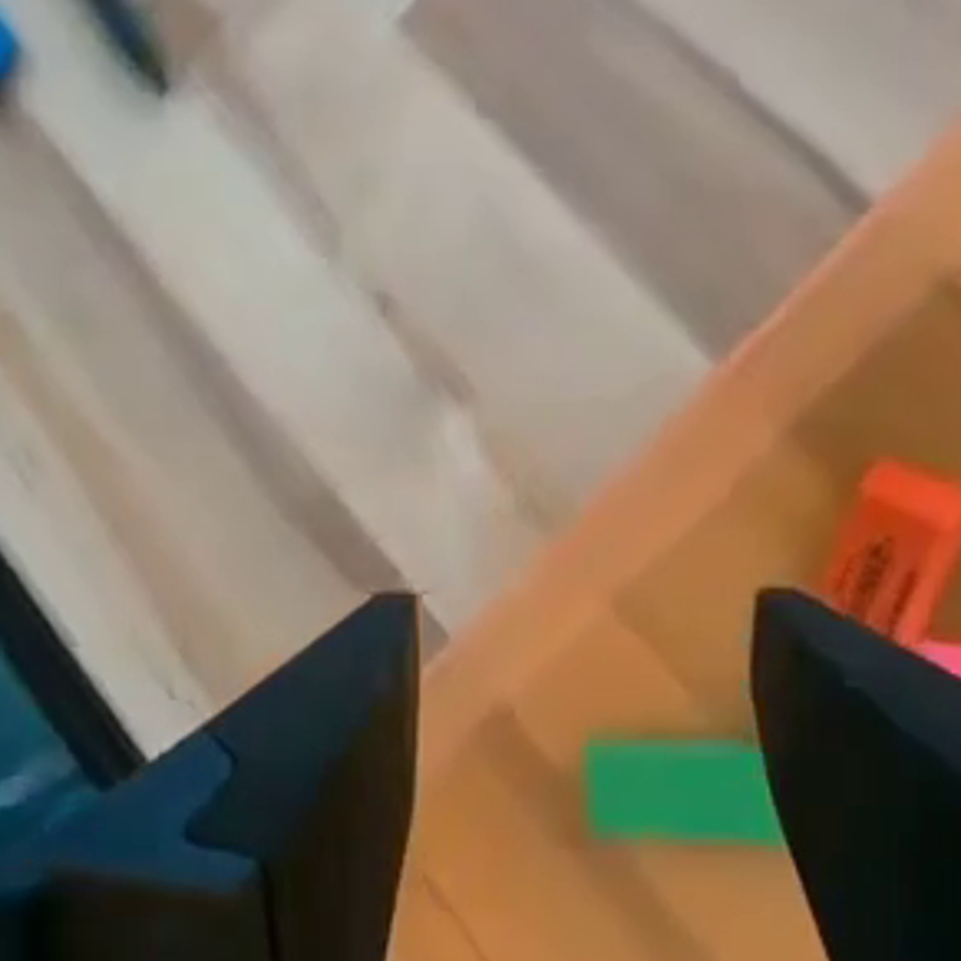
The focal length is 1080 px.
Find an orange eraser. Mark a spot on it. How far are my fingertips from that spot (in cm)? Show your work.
Where the fingertips would meet: pixel (598, 633), depth ≈ 10.9 cm
Orange eraser: pixel (906, 530), depth ≈ 19.8 cm
Forward = object depth - fingertip depth = 19.8 - 10.9 = 8.9 cm
Right of the fingertips ≈ 6.6 cm
Down from the fingertips ≈ -0.4 cm
Straight-line distance = √(forward² + right² + down²) = √(8.9² + 6.6² + (-0.4)²) = 11.1 cm
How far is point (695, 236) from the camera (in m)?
0.22
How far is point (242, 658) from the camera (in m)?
0.27
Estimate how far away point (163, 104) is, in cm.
27.4
